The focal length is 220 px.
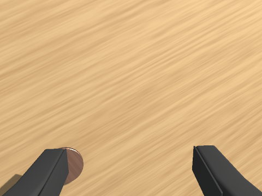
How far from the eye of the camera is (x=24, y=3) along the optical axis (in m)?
0.10

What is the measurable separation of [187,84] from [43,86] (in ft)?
0.26

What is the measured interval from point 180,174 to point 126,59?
81mm

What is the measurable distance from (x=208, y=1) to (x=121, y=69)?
64mm

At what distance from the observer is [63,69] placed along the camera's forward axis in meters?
0.11

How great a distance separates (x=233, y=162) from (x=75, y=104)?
0.374ft

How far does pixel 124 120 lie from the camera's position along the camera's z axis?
0.12 metres

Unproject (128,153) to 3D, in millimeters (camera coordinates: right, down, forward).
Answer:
(-1, 32, 129)

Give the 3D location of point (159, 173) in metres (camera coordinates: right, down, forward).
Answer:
(0.017, 0.046, 0.137)

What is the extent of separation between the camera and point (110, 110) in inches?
4.77

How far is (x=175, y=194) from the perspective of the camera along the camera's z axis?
0.14 meters

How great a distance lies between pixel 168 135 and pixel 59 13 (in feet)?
0.29

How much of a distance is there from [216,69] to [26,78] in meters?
0.11

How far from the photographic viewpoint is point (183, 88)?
5.20 inches

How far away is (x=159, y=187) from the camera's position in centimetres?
13.9

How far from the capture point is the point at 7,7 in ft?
0.33

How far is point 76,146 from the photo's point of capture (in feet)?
0.39

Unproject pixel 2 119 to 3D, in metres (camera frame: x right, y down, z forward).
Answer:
(-0.061, 0.010, 0.106)
